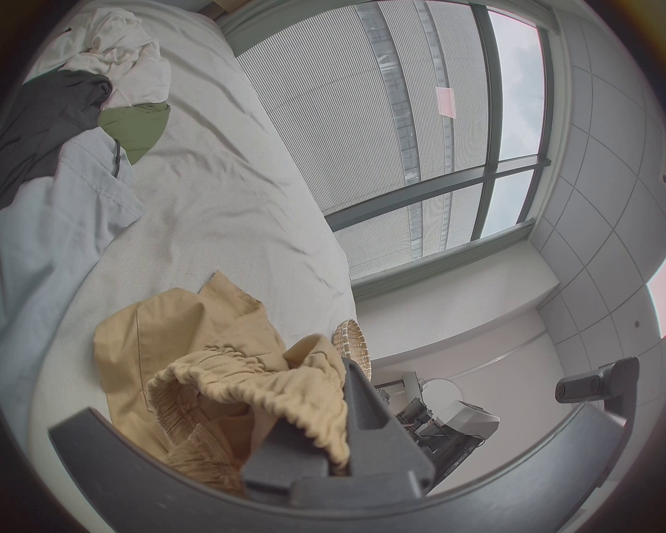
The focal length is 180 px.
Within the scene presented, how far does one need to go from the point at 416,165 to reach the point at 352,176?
535 mm

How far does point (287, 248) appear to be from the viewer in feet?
1.800

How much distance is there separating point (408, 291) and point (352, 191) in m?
1.384

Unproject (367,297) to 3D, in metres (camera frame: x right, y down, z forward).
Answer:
(0.446, 0.387, 2.206)

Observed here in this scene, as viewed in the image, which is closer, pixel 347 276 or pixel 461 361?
pixel 347 276

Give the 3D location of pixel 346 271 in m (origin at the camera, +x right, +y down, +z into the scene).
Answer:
(0.113, 0.037, 1.460)

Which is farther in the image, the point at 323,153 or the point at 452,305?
the point at 452,305

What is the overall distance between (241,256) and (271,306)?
5.01 inches

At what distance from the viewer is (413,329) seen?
1846 mm

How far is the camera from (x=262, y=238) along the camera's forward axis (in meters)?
0.431

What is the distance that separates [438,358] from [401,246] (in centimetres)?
172.2

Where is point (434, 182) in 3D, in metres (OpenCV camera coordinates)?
(0.879, -0.727, 1.326)

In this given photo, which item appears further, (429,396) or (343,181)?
(429,396)

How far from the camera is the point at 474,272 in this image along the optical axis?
6.181 feet

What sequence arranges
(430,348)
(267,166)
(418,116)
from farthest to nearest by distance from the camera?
(430,348) > (418,116) > (267,166)

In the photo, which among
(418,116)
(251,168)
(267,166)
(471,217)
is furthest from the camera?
(471,217)

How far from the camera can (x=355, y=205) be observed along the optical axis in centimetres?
149.3

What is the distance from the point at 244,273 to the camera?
0.334 m

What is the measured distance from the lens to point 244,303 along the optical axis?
0.976 ft

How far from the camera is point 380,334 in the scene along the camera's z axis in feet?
6.411

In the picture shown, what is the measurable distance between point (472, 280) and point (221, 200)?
2.486 m

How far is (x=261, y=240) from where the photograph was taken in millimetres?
423

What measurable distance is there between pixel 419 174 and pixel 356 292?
54.67 inches
